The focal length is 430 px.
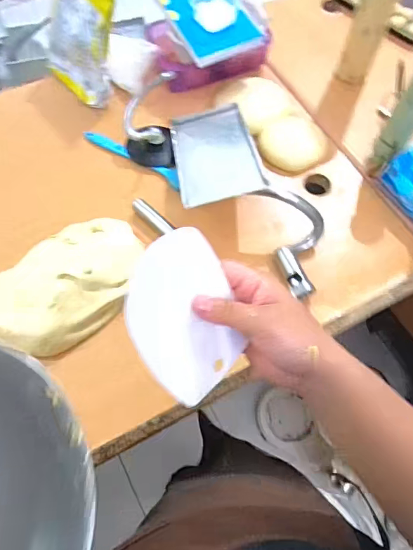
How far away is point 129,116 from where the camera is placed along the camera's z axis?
2.414 ft

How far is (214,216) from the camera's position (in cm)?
73.0

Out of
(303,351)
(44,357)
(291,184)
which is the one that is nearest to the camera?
(303,351)

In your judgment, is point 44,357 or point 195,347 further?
point 44,357

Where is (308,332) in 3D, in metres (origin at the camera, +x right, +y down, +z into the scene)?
(0.073, 0.041, 0.305)

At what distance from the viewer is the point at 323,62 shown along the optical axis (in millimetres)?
881

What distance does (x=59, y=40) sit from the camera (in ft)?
2.56

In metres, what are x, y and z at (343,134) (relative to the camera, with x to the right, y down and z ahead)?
(0.262, -0.269, 0.815)

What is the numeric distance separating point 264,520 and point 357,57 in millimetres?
801

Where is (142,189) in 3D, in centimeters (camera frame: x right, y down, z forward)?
(-11.4, -15.2, 75.5)

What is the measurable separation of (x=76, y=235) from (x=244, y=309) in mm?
430

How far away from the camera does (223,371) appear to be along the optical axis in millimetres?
334

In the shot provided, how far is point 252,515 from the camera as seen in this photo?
0.39 m

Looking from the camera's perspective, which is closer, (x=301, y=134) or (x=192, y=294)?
(x=192, y=294)

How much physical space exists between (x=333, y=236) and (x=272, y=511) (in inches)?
17.81

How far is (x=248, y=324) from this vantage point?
1.019 ft

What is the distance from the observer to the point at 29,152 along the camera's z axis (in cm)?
78.2

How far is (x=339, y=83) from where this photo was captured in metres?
0.86

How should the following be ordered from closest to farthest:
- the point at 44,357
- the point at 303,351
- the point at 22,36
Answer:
the point at 303,351, the point at 44,357, the point at 22,36

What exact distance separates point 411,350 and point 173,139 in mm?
982

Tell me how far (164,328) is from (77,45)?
0.66 m

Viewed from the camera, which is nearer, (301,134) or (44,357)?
(44,357)

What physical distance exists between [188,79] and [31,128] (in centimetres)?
31.2
